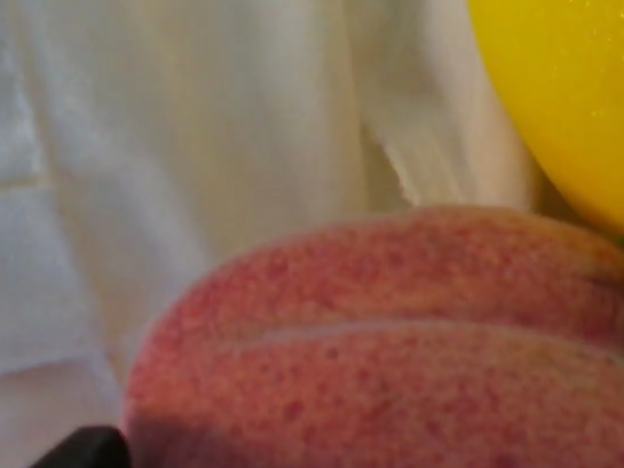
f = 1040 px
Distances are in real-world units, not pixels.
[INFO] Euclidean distance pixel (x=617, y=228) to pixel (x=543, y=308): 2.6 centimetres
[INFO] pixel (x=132, y=261) to pixel (x=29, y=4) dist: 3.6 centimetres
[INFO] distance from camera to pixel (x=392, y=387): 10.1 centimetres
[INFO] pixel (x=198, y=139) depth (from camera): 15.3 centimetres
